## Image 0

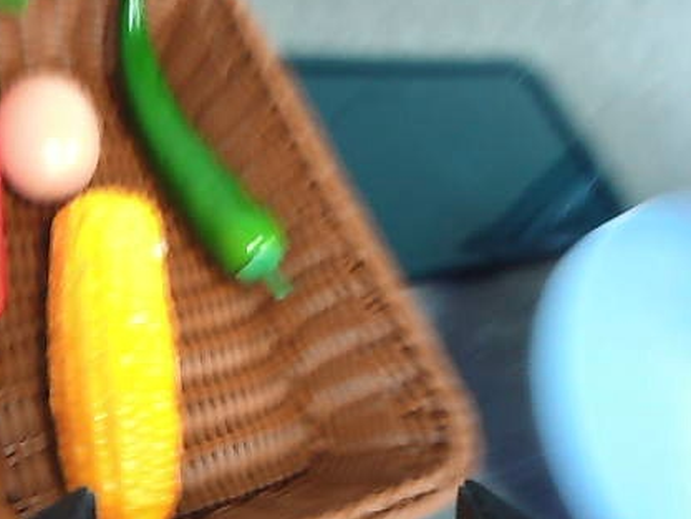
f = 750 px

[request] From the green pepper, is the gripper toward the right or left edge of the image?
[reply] right
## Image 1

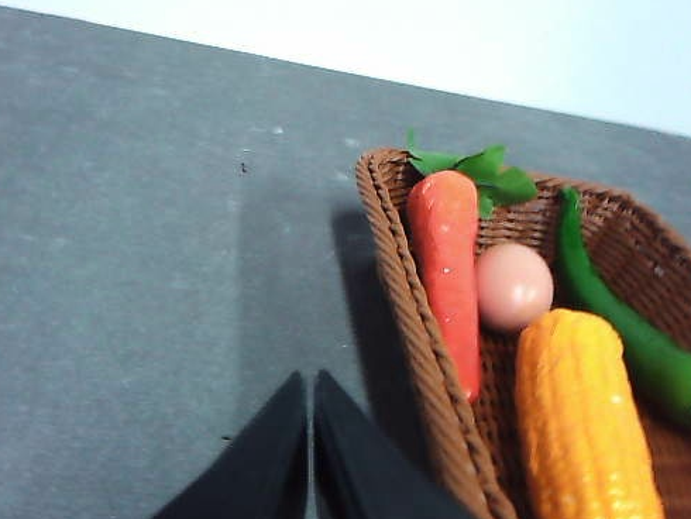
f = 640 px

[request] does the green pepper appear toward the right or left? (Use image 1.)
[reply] right
